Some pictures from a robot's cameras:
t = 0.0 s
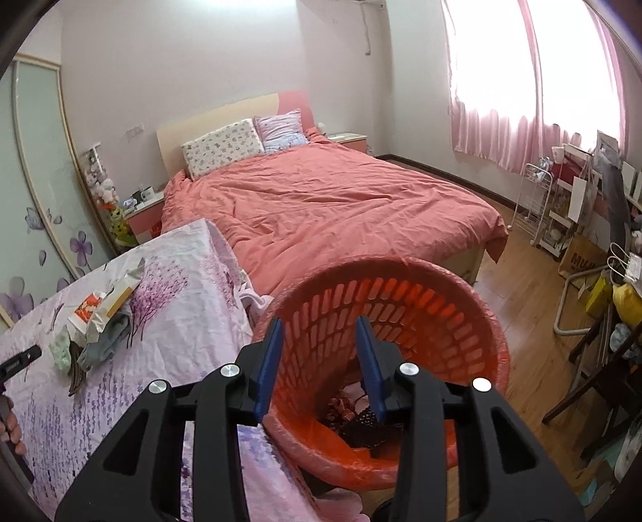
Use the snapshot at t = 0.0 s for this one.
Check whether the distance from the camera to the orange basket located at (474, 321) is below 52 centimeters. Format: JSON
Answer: {"value": true}
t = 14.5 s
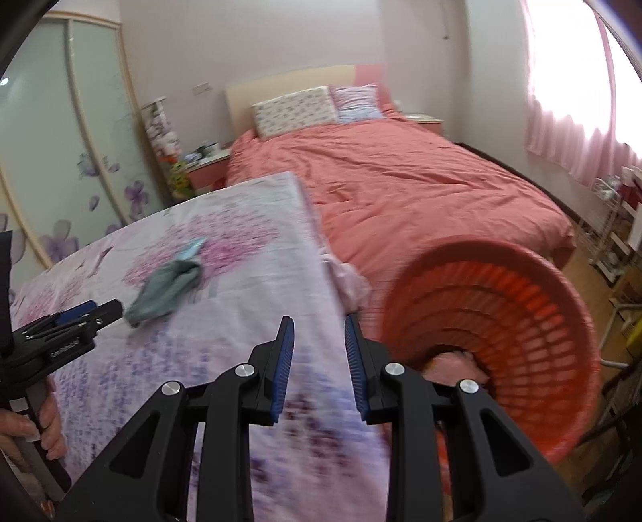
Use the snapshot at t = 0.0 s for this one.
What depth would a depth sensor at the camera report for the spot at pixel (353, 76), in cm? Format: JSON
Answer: {"value_cm": 219.3}
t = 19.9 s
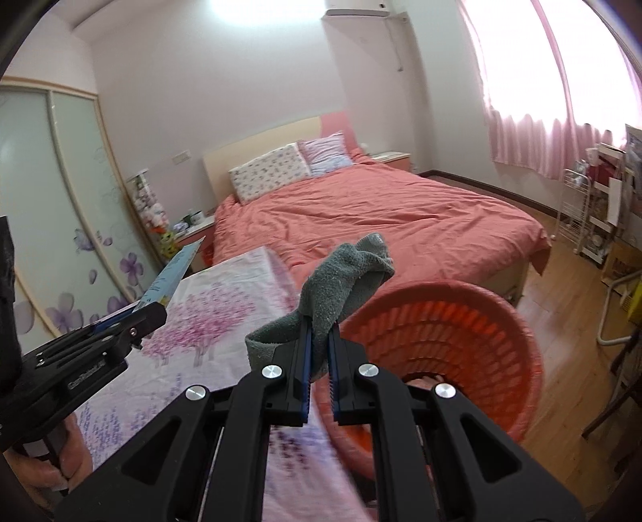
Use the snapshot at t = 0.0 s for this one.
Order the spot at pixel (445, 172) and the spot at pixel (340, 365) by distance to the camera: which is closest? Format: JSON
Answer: {"value": "spot at pixel (340, 365)"}
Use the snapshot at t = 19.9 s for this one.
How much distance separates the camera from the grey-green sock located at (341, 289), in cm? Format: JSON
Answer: {"value_cm": 12.2}
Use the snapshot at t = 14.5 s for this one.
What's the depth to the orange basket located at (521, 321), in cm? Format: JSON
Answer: {"value_cm": 25.3}
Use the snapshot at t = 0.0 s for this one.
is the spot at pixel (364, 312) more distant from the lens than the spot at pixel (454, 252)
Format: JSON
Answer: {"value": false}
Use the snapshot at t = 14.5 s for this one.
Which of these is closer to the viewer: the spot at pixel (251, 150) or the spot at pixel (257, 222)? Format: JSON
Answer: {"value": "spot at pixel (257, 222)"}
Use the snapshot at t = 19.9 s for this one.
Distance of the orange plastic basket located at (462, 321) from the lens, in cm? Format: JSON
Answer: {"value_cm": 33.2}
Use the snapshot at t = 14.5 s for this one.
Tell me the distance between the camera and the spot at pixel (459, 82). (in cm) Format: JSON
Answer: {"value_cm": 196.6}
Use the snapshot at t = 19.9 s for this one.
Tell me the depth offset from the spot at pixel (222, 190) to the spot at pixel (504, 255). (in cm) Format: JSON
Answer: {"value_cm": -139.0}
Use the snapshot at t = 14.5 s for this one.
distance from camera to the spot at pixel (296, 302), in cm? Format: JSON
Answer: {"value_cm": 22.0}
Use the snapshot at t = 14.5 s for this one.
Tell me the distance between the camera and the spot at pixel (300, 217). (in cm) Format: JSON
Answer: {"value_cm": 33.2}
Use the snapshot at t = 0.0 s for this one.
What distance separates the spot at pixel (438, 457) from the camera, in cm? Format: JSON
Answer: {"value_cm": 4.0}
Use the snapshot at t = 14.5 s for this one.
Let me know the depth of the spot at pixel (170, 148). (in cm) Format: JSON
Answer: {"value_cm": 172.8}
